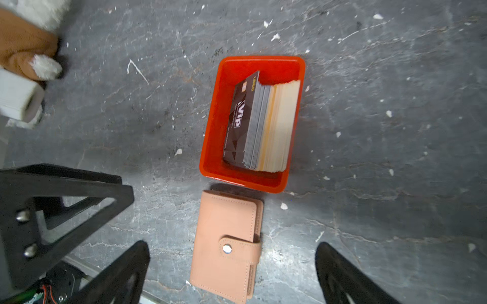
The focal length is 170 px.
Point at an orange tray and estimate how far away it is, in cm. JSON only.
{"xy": [281, 69], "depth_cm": 18.4}
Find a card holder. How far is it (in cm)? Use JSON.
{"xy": [227, 241], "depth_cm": 19.5}
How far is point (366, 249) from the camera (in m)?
0.17
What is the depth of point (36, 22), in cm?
33.2
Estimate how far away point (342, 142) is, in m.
0.19
